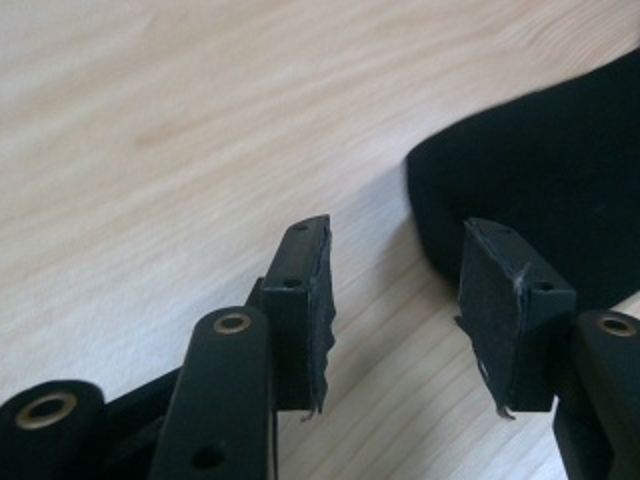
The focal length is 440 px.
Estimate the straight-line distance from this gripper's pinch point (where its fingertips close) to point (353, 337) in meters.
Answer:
0.034

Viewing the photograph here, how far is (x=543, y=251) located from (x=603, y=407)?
3.92 inches

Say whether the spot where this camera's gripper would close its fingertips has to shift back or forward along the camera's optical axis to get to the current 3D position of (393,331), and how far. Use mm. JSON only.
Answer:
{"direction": "forward", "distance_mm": 24}

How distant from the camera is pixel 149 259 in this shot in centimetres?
15.0

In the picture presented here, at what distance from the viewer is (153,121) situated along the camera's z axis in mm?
177

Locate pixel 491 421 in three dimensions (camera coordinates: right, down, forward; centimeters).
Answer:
(5.0, 5.3, 12.3)

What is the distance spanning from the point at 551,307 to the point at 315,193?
10.2 cm

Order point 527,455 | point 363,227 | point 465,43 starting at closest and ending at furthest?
point 527,455
point 363,227
point 465,43

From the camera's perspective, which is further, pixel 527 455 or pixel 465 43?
pixel 465 43

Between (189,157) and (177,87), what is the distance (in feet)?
0.122

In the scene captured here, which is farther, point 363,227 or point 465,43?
point 465,43

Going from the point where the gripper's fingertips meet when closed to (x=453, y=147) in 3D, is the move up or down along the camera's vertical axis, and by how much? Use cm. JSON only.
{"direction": "up", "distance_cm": 4.4}

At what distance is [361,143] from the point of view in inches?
6.68

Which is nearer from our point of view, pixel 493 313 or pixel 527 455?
pixel 493 313

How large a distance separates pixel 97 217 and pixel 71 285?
0.083 ft

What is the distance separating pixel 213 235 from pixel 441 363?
3.41 inches

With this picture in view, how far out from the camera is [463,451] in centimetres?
12.0

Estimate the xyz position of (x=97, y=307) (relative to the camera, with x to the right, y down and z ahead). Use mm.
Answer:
(-70, 21, 143)

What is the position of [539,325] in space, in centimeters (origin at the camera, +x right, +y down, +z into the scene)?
(3.8, 1.5, 7.2)

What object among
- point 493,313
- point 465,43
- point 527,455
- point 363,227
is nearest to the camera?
point 493,313

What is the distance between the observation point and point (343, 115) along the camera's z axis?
176mm

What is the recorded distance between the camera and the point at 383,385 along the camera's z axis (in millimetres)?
129

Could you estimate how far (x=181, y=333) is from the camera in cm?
13.8

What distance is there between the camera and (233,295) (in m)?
0.143

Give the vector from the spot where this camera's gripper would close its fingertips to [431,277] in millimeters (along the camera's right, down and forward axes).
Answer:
(18, 5, 32)

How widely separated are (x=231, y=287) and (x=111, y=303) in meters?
0.038

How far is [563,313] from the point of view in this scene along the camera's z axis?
71 mm
